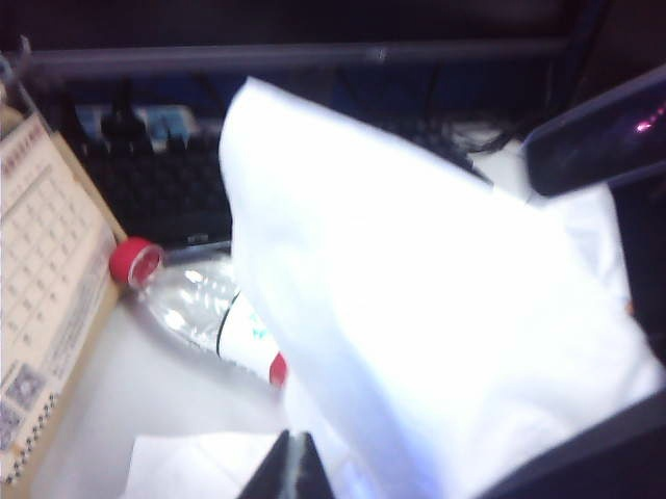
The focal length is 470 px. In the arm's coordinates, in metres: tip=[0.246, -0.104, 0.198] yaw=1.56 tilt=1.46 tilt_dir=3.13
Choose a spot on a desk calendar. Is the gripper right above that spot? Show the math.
Desk calendar: pixel (42, 292)
Where the gripper would land: below the image
Gap right in the image ≈ -0.145 m
Gap up in the image ≈ 0.138 m
Image right, in the arm's axes = (cos(yaw), sin(yaw)) = (cos(1.56), sin(1.56)) = (0.011, 1.000)
Image up, in the arm's axes = (-sin(yaw), cos(yaw)) = (-1.000, 0.011)
Move = gap right × image right + gap up × image up = -0.145 × (0.011, 1.000) + 0.138 × (-1.000, 0.011) = (-0.140, -0.143) m
Target = tip + move = (0.246, -0.104) + (-0.140, -0.143) = (0.106, -0.247) m
Length of the move = √((-0.140)² + (-0.143)²) = 0.200 m
Lined up (within 0.02 m)? 0.200 ≥ 0.02, so no
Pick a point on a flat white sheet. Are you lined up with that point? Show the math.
Flat white sheet: pixel (197, 463)
Where the gripper would land: below the image
Gap right in the image ≈ -0.054 m
Gap up in the image ≈ 0.091 m
Image right, in the arm's axes = (cos(yaw), sin(yaw)) = (cos(1.56), sin(1.56)) = (0.011, 1.000)
Image up, in the arm's axes = (-sin(yaw), cos(yaw)) = (-1.000, 0.011)
Move = gap right × image right + gap up × image up = -0.054 × (0.011, 1.000) + 0.091 × (-1.000, 0.011) = (-0.092, -0.053) m
Target = tip + move = (0.246, -0.104) + (-0.092, -0.053) = (0.154, -0.157) m
Length of the move = √((-0.092)² + (-0.053)²) = 0.106 m
Lined up (within 0.02 m)? 0.106 ≥ 0.02, so no
